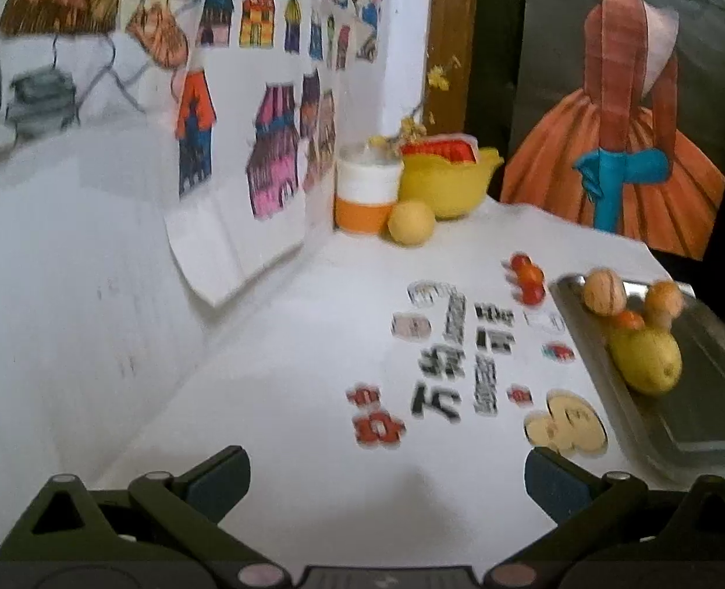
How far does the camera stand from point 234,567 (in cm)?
5.7

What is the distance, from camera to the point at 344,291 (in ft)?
1.348

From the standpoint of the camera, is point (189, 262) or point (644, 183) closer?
point (189, 262)

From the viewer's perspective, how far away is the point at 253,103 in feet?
0.975

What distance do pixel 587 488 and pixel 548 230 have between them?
61.3cm

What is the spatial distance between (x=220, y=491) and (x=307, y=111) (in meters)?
0.349

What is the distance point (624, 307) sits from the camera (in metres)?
0.389

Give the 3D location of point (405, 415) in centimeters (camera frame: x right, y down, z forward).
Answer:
(2.6, 7.5, 26.1)

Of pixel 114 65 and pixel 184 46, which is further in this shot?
pixel 184 46

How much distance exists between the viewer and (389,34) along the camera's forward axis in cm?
67.1

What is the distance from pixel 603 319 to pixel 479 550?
0.985ft

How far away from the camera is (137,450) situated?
0.699 feet

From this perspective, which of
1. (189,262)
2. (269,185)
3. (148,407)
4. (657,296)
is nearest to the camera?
(148,407)

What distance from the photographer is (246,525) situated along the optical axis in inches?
7.17

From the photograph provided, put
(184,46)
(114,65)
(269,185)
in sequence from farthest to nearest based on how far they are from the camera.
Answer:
1. (269,185)
2. (184,46)
3. (114,65)

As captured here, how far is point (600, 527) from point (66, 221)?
22.8 cm

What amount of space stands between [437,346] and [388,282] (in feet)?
0.375

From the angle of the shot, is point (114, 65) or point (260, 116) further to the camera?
point (260, 116)

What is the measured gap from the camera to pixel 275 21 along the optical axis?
286 millimetres

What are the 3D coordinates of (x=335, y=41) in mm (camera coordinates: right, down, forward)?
(-35, -300, 445)

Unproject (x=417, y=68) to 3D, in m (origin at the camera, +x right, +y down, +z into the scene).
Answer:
(0.092, -0.410, 0.697)

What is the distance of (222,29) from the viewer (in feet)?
0.784

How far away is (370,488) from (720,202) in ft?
3.803
